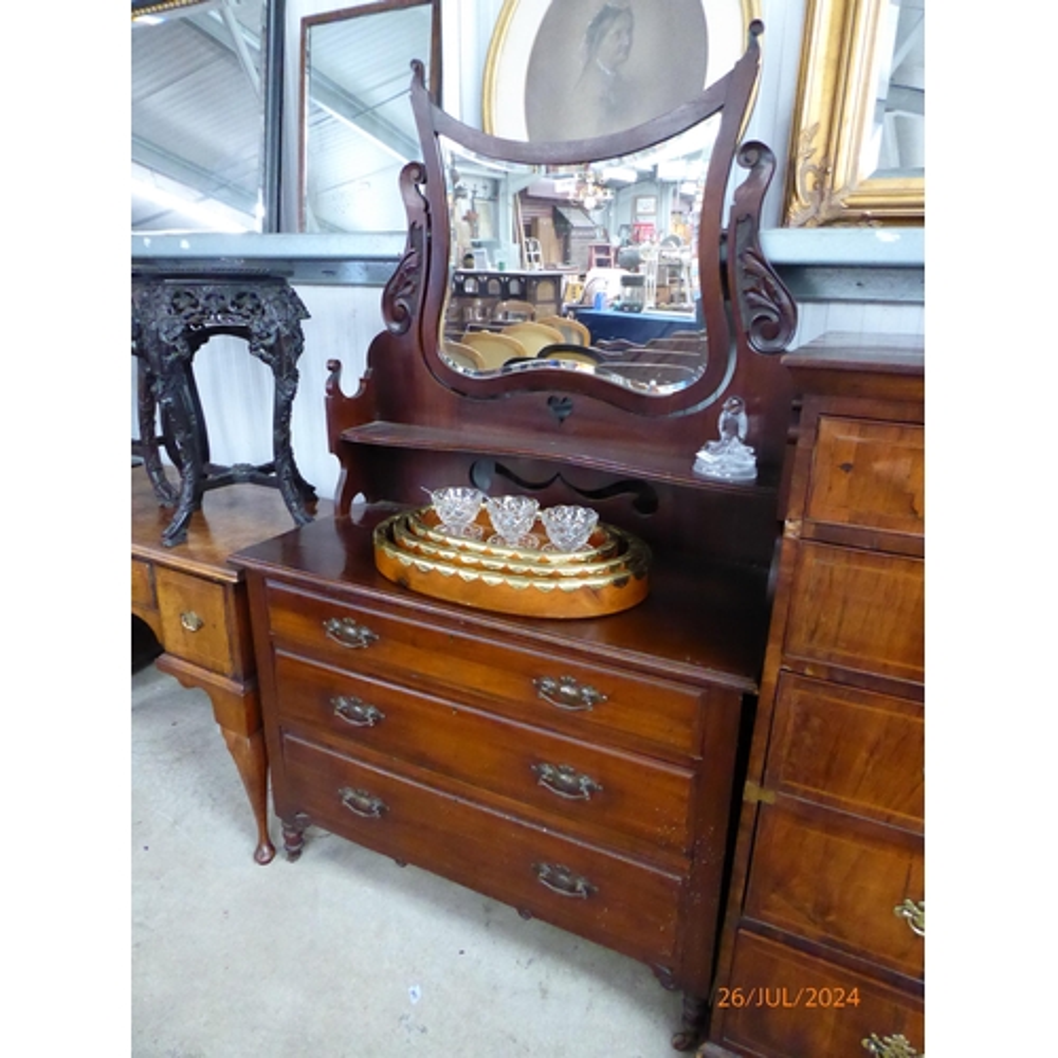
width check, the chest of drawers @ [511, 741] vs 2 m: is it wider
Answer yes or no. No
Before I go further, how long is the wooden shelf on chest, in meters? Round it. 0.8 m
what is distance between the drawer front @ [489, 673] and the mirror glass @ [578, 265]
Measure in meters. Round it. 0.8 m
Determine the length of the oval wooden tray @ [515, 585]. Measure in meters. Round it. 0.5 m
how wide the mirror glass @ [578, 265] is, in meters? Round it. 0.5 m
